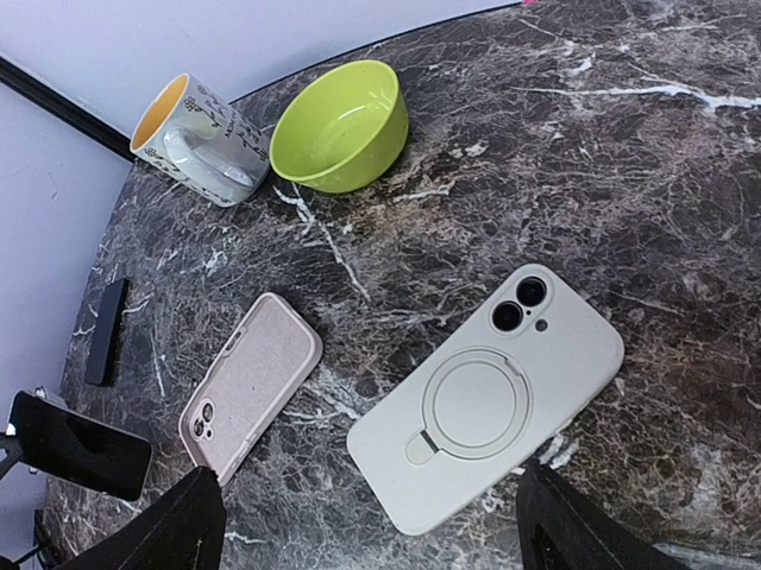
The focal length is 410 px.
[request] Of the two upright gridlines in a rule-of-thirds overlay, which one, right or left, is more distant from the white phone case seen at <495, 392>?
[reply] left
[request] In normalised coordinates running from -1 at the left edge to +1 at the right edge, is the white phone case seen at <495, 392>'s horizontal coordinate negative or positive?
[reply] positive
